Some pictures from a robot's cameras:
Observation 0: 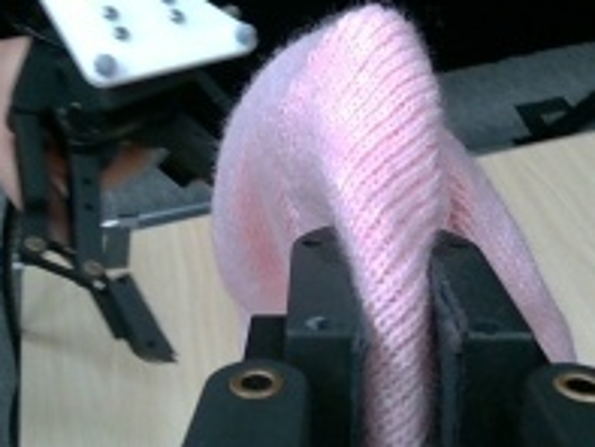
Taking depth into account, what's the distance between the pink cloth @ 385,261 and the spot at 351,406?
0.8 in
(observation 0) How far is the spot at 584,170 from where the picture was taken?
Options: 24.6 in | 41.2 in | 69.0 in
24.6 in
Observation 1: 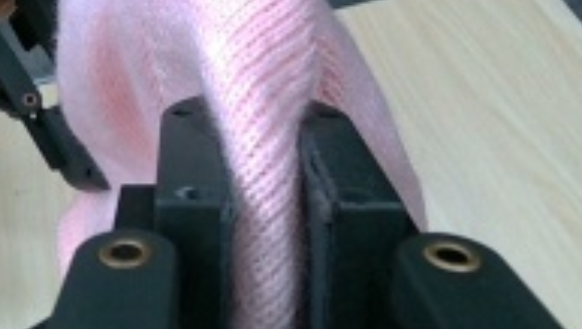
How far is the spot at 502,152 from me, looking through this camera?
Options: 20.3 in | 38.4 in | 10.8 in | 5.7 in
20.3 in
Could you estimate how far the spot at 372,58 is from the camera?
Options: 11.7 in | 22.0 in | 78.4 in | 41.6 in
22.0 in
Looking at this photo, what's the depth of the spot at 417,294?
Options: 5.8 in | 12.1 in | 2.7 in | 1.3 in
2.7 in
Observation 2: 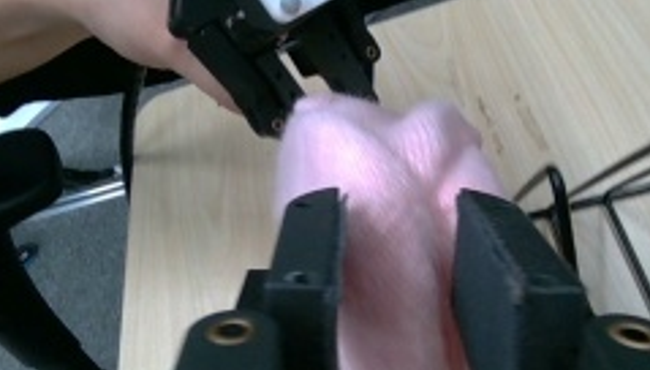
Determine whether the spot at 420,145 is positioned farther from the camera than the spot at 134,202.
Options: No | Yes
No
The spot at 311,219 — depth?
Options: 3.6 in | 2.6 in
3.6 in
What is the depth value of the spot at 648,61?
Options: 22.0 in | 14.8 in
14.8 in
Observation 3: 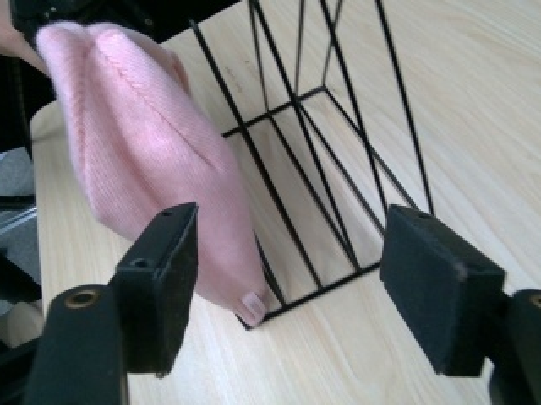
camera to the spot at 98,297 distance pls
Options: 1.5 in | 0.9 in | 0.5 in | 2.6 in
2.6 in
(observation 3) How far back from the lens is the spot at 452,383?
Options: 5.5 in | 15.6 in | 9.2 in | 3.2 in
9.2 in
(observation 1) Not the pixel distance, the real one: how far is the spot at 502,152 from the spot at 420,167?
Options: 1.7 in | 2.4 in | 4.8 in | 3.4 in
2.4 in
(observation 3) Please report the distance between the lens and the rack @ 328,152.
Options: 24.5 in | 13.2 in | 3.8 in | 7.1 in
13.2 in
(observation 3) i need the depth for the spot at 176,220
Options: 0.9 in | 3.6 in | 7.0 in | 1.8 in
3.6 in
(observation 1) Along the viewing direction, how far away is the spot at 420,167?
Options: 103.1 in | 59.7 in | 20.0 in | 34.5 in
20.0 in
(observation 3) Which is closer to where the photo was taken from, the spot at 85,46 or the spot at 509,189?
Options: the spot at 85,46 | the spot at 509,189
the spot at 85,46
